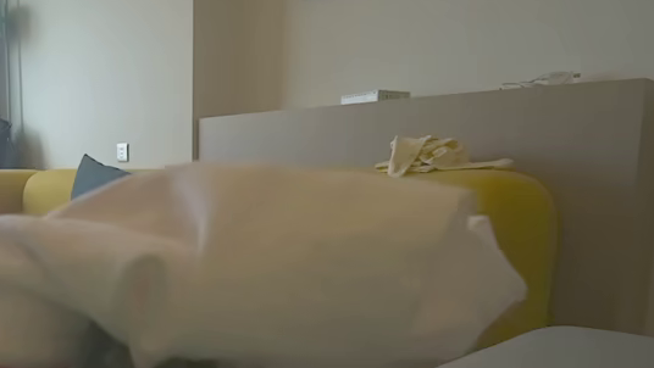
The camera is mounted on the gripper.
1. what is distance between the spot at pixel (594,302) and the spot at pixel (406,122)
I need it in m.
Approximately 0.65m
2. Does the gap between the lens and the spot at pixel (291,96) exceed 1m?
Yes
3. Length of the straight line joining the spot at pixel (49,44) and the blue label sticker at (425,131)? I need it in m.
Blue label sticker not visible
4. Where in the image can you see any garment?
(215,247)
